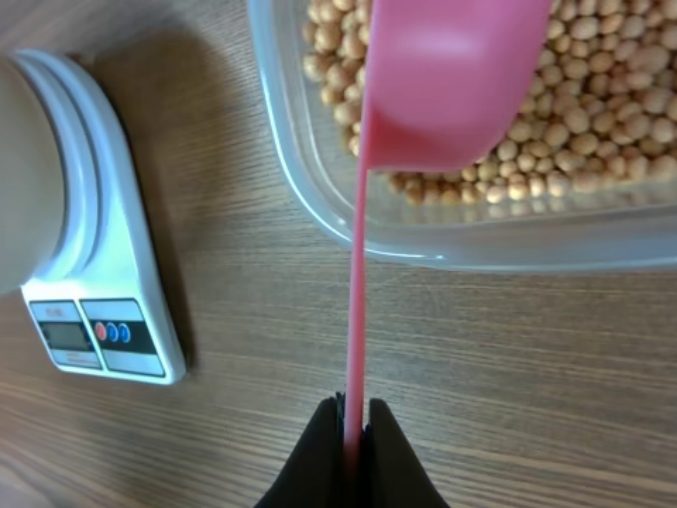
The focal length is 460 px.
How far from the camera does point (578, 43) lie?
0.127m

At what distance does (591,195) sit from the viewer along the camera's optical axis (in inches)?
4.74

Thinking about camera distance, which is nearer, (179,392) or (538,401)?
(538,401)

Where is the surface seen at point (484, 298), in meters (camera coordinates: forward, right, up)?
(0.186, 0.060, -0.018)

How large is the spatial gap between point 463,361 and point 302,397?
0.323 ft

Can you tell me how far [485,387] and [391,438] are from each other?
13.6cm

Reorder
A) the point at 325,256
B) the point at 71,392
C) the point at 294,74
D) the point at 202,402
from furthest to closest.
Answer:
the point at 71,392
the point at 202,402
the point at 325,256
the point at 294,74

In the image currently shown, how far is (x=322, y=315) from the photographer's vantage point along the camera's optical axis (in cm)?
23.4

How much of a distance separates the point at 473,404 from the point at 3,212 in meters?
0.237

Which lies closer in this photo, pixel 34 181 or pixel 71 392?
pixel 34 181

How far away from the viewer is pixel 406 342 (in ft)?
0.692

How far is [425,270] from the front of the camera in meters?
0.198

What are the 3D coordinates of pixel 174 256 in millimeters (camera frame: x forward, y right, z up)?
(286, -101, -1)

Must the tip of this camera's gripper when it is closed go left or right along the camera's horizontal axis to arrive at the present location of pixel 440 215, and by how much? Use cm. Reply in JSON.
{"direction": "right", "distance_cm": 2.7}

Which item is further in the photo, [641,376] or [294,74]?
[641,376]

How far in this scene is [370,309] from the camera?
218 millimetres

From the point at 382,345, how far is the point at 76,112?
0.704 feet

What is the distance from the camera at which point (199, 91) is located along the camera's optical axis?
0.808 ft

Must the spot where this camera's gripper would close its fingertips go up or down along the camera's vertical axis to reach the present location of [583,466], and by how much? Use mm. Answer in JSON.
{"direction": "down", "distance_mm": 51}

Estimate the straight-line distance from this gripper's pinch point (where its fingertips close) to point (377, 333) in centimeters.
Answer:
12.5

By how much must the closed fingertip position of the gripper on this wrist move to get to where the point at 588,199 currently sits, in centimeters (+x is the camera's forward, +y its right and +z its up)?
(2.1, 6.2, 4.9)

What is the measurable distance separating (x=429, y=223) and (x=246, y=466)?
234 millimetres

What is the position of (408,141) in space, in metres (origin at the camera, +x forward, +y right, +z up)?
(0.118, 0.018, 0.029)

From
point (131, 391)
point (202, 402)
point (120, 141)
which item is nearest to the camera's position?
point (120, 141)

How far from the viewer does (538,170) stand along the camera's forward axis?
136 mm

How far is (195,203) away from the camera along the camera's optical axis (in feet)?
0.873

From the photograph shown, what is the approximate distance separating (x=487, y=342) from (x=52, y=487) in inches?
19.12
